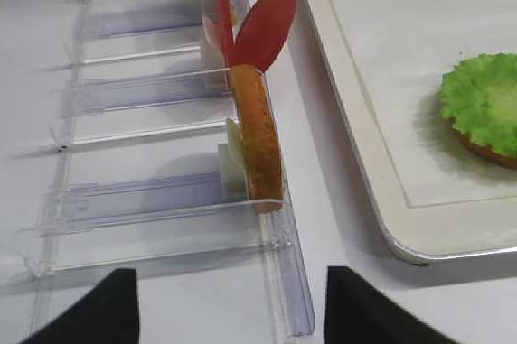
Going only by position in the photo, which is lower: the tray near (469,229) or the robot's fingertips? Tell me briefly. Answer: In the photo, the robot's fingertips appear lower than the tray near (469,229).
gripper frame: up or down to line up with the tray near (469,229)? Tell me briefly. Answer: Move the gripper down.
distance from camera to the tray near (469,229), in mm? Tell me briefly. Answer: Its depth is about 307 mm.
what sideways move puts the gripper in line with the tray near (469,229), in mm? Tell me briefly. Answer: 166 mm right or so.
